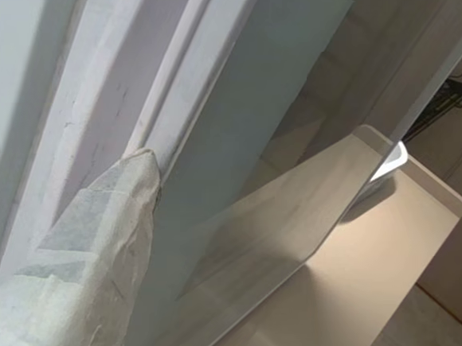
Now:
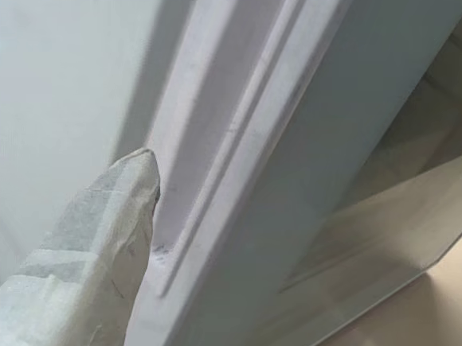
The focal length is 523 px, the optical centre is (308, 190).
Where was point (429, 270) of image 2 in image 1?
[308, 261]
